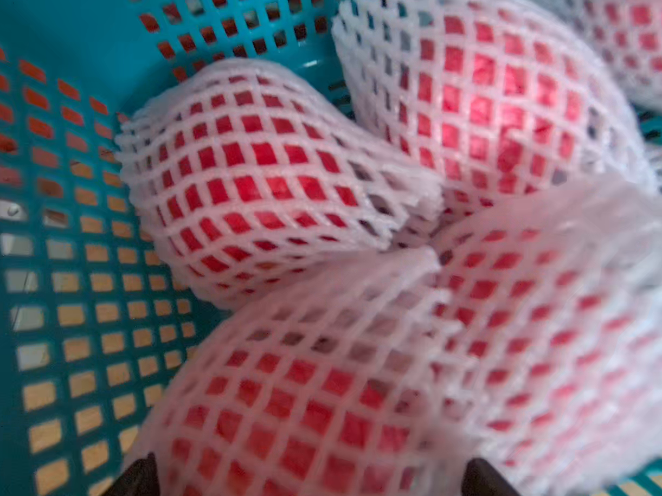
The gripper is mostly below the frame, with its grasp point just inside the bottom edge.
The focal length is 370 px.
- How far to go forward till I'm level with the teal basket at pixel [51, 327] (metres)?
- 0.038 metres.
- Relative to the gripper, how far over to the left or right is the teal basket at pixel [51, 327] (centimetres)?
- 8.7 centimetres to the left.
